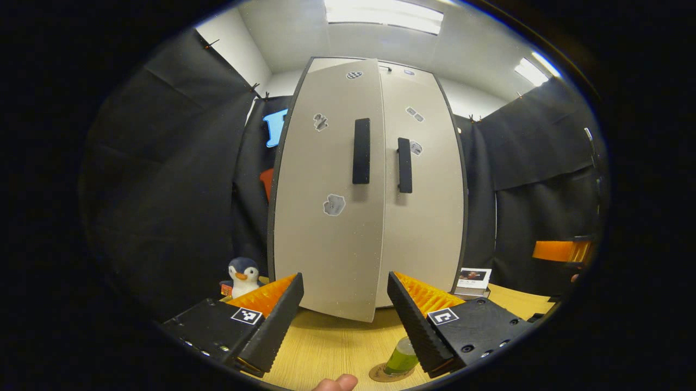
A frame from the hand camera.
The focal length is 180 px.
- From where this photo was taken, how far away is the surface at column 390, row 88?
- ~0.392 meters.
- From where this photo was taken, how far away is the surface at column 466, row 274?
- ~0.591 meters.
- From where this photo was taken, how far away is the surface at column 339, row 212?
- ~0.340 meters.
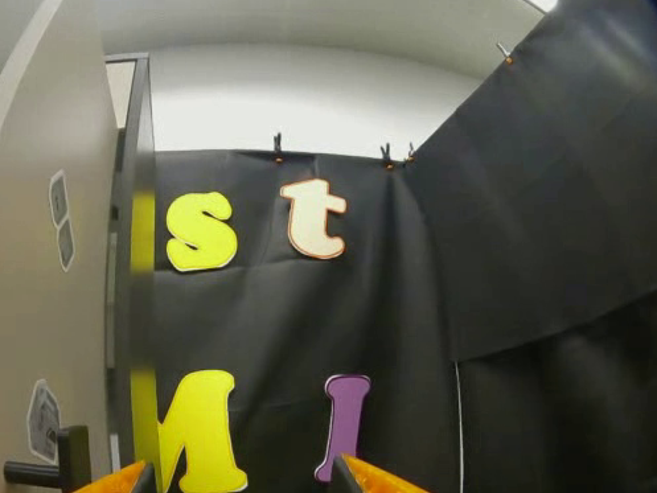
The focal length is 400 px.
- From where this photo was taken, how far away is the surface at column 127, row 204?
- ~0.369 meters.
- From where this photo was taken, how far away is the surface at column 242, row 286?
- ~0.796 meters.
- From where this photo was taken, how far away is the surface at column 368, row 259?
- ~0.918 meters.
